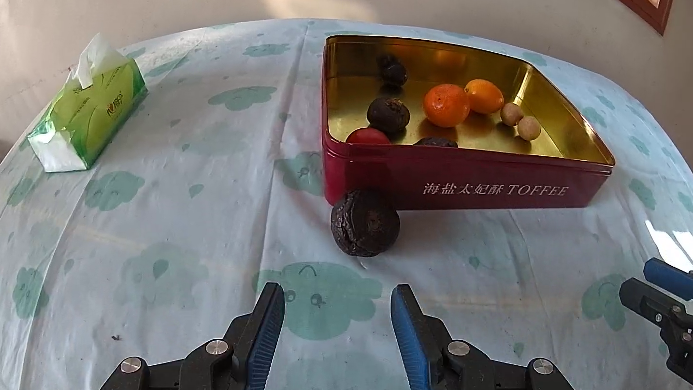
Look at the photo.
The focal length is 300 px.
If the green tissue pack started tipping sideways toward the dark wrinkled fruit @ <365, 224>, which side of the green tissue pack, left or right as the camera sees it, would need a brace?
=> right
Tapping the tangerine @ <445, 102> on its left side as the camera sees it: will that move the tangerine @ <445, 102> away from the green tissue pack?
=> yes
